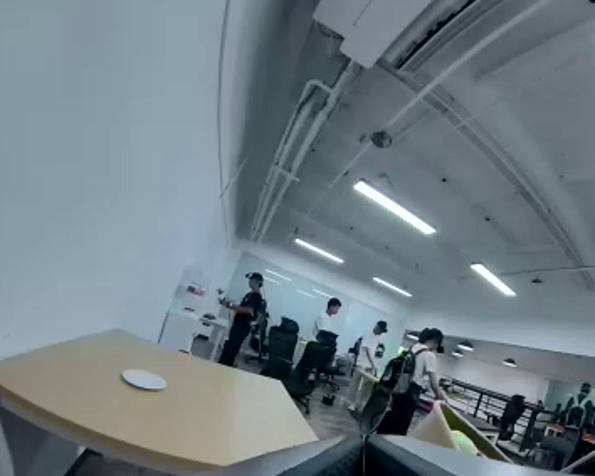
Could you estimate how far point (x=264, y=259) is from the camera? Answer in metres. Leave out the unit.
5.344
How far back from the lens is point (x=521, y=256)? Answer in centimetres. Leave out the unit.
321.1
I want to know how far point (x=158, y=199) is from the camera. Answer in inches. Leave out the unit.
53.2
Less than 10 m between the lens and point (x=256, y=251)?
Yes
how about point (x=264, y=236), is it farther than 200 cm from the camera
Yes
